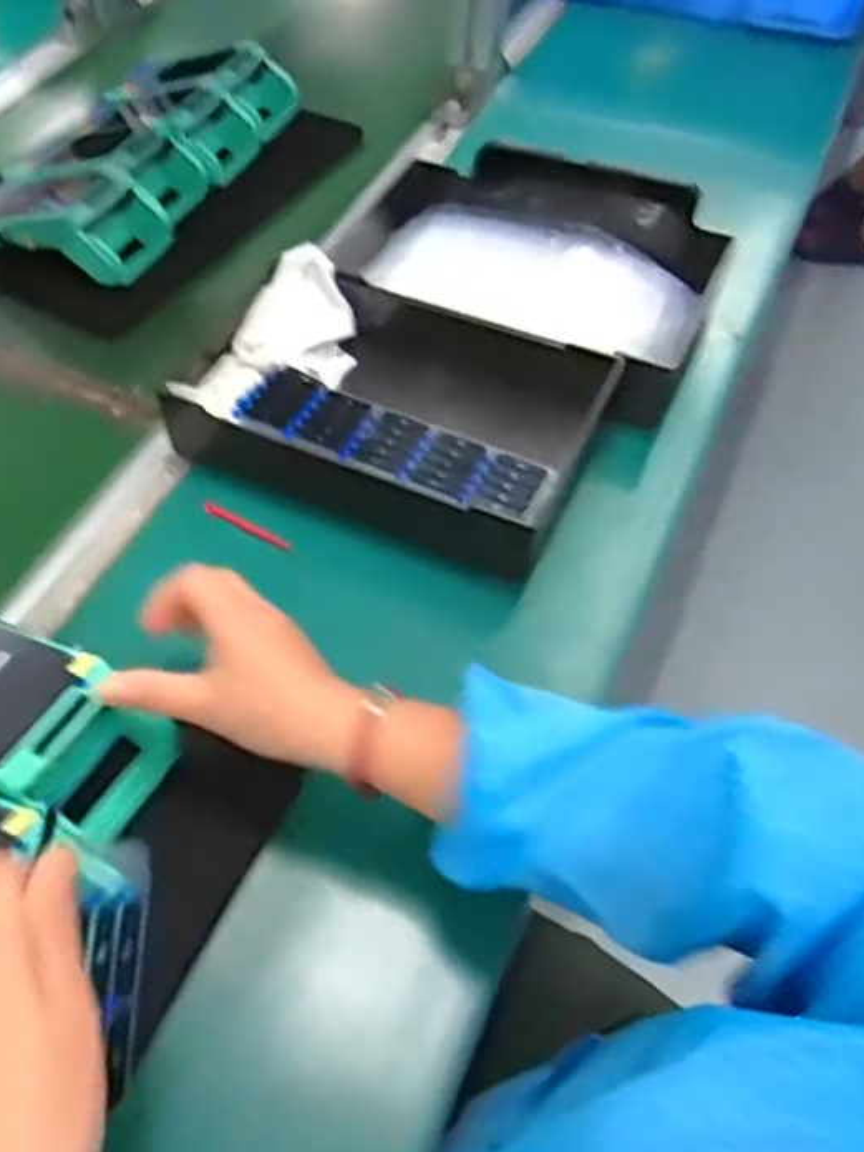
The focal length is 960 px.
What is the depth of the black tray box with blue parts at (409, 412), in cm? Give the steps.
Edge pixels: (162, 391), (548, 538)
Physical size ≈ 27.4 cm
Size in pixels = √((548 − 162)² + (538 − 391)²) = 413 px
Depth = focal length × physical size / size in pixels = 960 × 27.4 / 413 = 63.7 cm
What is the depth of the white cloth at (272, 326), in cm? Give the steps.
Edge pixels: (332, 263), (204, 411)
Physical size ≈ 13.4 cm
Size in pixels = √((332 − 204)² + (411 − 263)²) = 196 px
Depth = focal length × physical size / size in pixels = 960 × 13.4 / 196 = 65.6 cm
